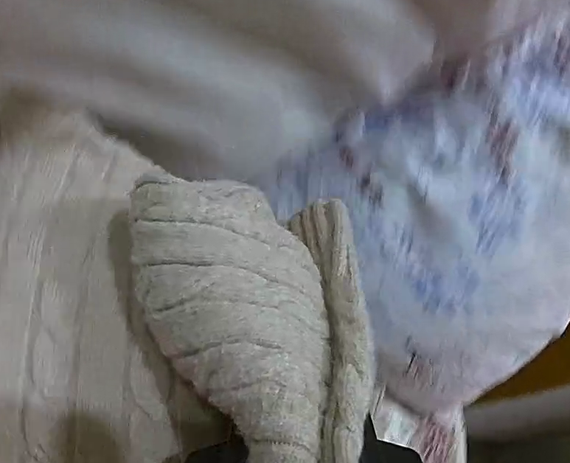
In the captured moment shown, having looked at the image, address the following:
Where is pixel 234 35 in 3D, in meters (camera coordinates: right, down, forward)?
(-0.019, -0.071, 0.153)

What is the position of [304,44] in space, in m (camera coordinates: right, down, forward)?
(0.007, -0.074, 0.168)

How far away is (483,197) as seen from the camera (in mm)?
258

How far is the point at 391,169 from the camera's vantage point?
242 mm

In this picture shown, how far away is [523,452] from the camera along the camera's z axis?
2373mm

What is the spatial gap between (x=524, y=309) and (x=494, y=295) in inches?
1.93

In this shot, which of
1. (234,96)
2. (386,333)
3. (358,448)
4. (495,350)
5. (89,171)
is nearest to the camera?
(358,448)

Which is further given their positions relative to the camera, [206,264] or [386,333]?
[386,333]

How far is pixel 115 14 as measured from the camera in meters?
0.128

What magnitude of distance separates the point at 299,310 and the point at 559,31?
0.225m

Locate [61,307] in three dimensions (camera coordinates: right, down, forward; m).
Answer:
(-0.068, 0.021, 0.126)

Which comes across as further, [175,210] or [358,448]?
[175,210]

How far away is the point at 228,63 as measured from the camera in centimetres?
16.4

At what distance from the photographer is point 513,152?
24.7cm

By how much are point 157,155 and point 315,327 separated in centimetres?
11.6

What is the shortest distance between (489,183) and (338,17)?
149 millimetres

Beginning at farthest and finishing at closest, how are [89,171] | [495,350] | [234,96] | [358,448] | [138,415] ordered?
[495,350] → [234,96] → [89,171] → [138,415] → [358,448]

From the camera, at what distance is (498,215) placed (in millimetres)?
268

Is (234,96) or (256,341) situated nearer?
(256,341)

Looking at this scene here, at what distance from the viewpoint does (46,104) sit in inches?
6.04

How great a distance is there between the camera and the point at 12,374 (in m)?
0.112

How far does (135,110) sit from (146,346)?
93mm

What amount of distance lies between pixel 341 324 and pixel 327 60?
11.6cm
